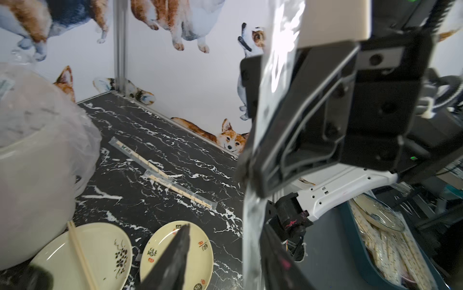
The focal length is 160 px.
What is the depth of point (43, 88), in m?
0.23
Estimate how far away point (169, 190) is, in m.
0.46
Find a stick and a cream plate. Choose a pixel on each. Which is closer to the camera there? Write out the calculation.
Stick: pixel (152, 176), depth ≈ 46.4 cm
Cream plate: pixel (105, 242), depth ≈ 32.1 cm
Depths: 32.1 < 46.4
Answer: cream plate
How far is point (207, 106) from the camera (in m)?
0.68
